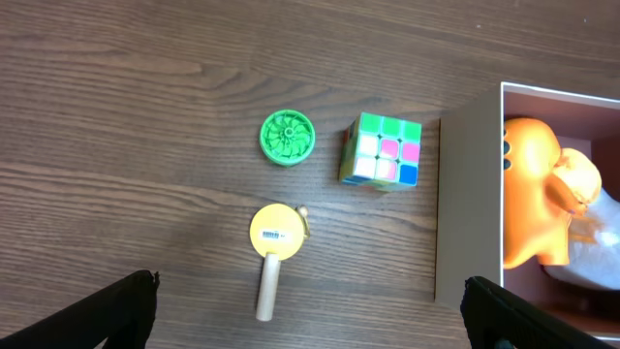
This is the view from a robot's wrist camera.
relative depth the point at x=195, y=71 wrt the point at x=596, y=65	-0.07 m.
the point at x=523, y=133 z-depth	0.29 m.
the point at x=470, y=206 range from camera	0.27 m.
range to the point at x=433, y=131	0.34 m.
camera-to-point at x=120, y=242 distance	0.28 m.
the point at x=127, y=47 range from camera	0.30 m.
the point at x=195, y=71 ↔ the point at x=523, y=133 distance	0.32 m.
